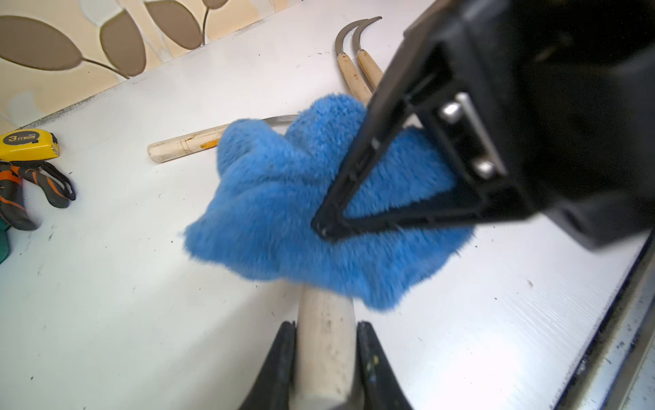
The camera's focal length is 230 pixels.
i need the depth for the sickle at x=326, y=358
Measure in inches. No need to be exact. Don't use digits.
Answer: Three inches
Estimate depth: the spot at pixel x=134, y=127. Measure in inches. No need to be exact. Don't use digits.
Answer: Fourteen inches
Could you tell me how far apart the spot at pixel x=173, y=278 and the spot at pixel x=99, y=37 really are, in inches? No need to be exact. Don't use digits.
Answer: Eighteen inches
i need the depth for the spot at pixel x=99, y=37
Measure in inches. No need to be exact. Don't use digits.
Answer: Sixteen inches
